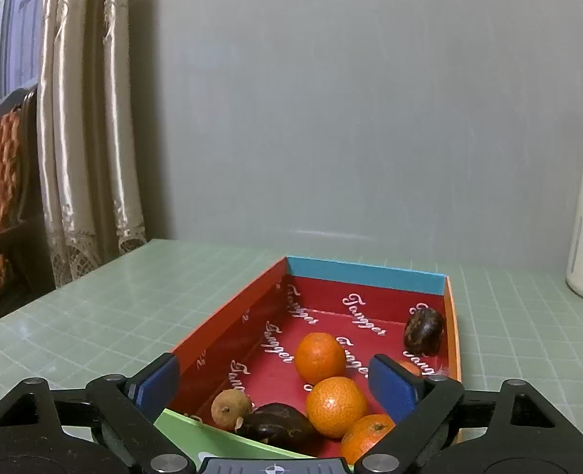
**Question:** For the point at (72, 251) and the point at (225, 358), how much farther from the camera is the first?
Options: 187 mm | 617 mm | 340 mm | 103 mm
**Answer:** 340 mm

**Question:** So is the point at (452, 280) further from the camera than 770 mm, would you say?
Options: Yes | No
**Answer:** No

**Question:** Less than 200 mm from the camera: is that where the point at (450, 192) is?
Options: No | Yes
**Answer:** No

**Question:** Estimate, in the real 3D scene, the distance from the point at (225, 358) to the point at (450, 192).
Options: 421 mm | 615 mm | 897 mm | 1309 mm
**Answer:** 421 mm

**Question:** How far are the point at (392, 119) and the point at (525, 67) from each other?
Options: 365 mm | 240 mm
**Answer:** 240 mm

